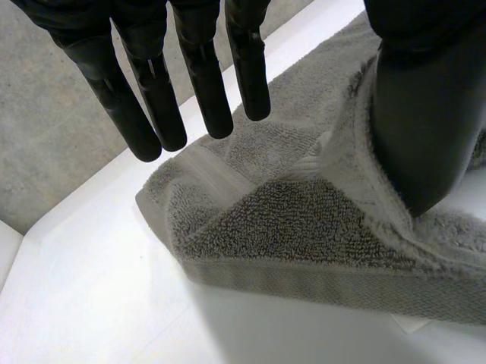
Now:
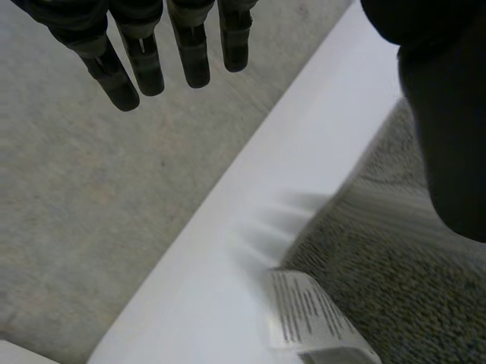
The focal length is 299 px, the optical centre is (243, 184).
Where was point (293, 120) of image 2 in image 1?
[234, 81]
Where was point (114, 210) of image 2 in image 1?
[75, 114]
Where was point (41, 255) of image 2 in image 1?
[4, 135]
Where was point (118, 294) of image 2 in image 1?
[65, 183]
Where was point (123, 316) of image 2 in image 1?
[66, 200]
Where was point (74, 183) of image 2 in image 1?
[44, 83]
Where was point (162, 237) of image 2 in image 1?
[111, 148]
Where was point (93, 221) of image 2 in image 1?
[55, 118]
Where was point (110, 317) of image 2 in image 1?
[54, 199]
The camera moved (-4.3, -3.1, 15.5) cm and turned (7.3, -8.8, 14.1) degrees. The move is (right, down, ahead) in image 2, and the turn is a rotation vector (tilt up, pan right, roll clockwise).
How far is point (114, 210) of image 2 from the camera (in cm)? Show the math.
In image 1: (75, 114)
Lens distortion: small
Corrected for the turn = (75, 114) rotated by (-7.3, 8.8, -14.1) degrees = (126, 190)
Shift in y = 190 − 210 = -20 px
Pixels from centre = 190 − 184 = 6 px
Depth = (focal length × move down − pixels from centre × move ahead) / shift = (299 × (-3.1) − 6 × 15.5) / (-20) = (-926.9 − 93) / (-20) = -1019.9 / (-20) = 51.0 cm
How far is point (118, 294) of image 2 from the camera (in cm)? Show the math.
In image 1: (65, 183)
Lens distortion: small
Corrected for the turn = (65, 183) rotated by (-7.3, 8.8, -14.1) degrees = (129, 255)
Shift in y = 255 − 294 = -39 px
Pixels from centre = 255 − 184 = 71 px
Depth = (focal length × move down − pixels from centre × move ahead) / shift = (299 × (-3.1) − 71 × 15.5) / (-39) = (-926.9 − 1100.5) / (-39) = -2027.4 / (-39) = 52.0 cm
